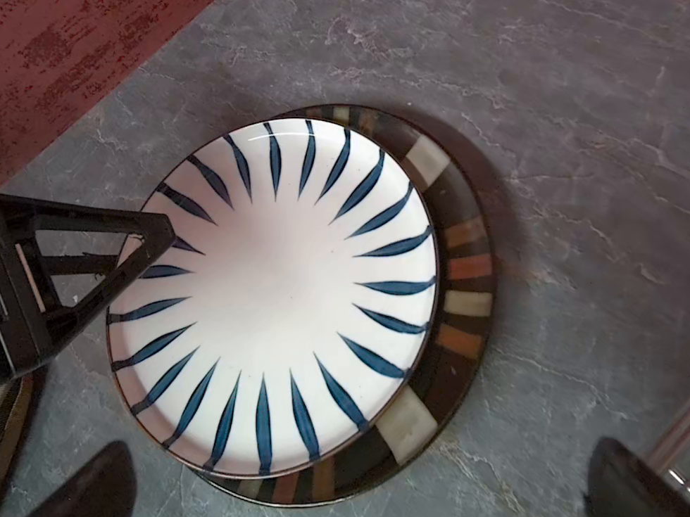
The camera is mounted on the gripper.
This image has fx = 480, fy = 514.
The gap between the jaw tips and the dark plate at (459, 304) is about 16.7 centimeters.
